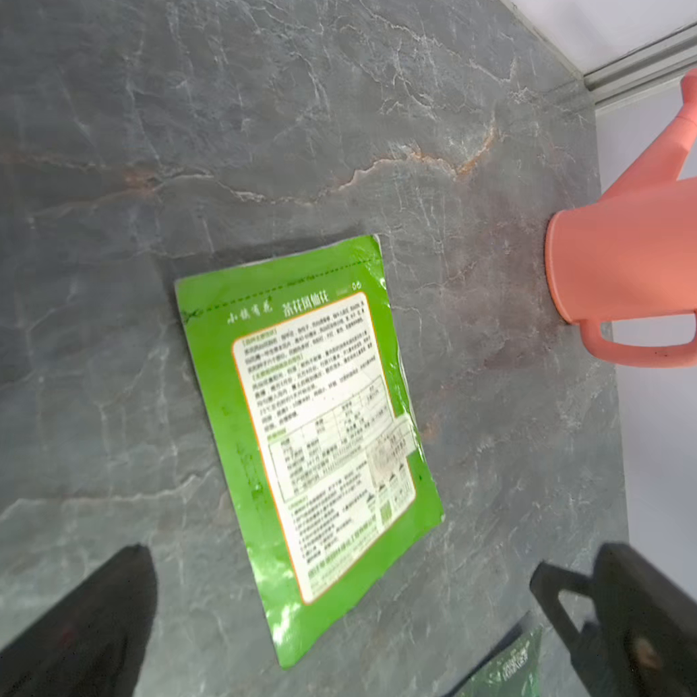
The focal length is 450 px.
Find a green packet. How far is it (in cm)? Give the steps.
Pixel: (289, 327)
Endpoints: (275, 260), (357, 602)
Apparent size = √((357 - 275)² + (602 - 260)²) = 352 px
Real size ≈ 14.8 cm
Depth = focal length × real size / apparent size = 450 × 14.8 / 352 = 18.9 cm
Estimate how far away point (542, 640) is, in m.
0.32
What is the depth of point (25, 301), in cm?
13.4
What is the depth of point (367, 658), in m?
0.21
